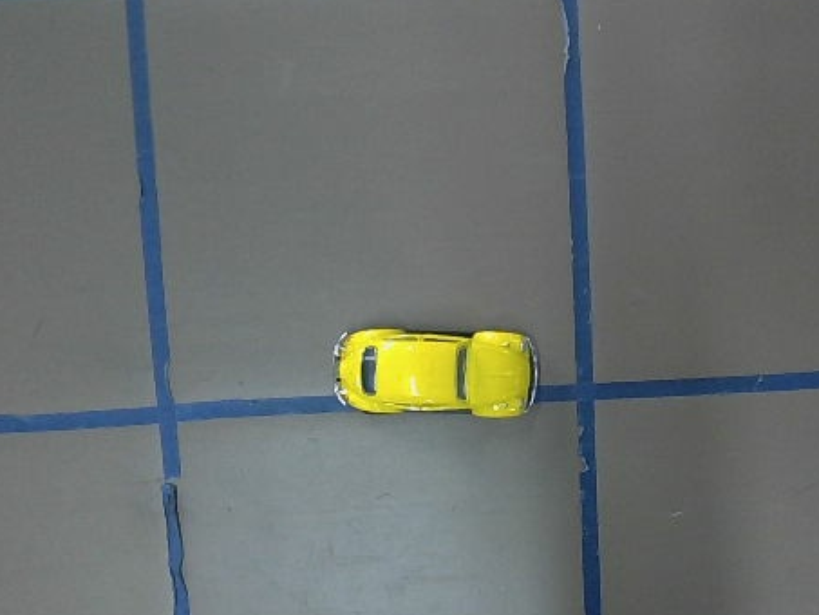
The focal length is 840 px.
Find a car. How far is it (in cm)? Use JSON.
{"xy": [387, 369], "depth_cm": 44.7}
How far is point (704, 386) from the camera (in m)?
0.486
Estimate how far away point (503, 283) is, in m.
0.480
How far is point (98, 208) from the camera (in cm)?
47.2
